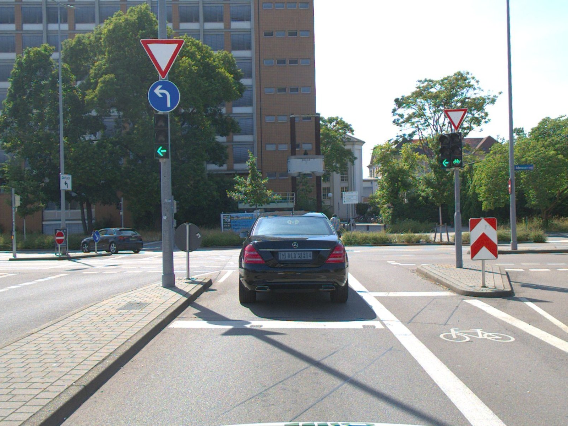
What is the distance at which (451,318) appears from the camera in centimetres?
821

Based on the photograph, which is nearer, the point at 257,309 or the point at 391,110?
the point at 257,309

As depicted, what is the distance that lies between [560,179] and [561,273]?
28.2 metres

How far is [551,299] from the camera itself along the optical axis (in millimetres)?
9741

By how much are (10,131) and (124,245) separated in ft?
81.1

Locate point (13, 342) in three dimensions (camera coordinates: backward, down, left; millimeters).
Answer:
(-6379, 1351, 2968)

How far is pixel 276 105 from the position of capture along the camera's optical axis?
76.8 metres

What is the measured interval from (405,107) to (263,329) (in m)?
64.3

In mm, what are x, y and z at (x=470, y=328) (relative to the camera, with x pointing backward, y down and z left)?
(-7521, 1452, -2460)

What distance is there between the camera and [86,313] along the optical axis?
8073 mm

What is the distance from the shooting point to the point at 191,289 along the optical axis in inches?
416

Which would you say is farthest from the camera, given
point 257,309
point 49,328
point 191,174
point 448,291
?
point 191,174

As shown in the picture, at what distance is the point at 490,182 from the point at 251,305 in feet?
124

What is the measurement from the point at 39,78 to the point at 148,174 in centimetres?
1142

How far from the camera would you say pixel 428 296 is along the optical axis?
10385 mm

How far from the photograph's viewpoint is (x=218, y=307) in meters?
9.30

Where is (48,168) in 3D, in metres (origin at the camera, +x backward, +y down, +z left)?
(-49.66, -3.63, 20.21)

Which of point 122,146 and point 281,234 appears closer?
point 281,234

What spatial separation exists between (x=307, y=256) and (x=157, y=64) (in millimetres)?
4914

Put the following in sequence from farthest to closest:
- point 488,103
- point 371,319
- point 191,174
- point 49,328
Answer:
point 488,103 → point 191,174 → point 371,319 → point 49,328

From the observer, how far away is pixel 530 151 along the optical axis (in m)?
40.3

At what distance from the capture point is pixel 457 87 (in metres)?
63.8

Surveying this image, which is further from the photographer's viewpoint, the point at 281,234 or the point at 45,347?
the point at 281,234
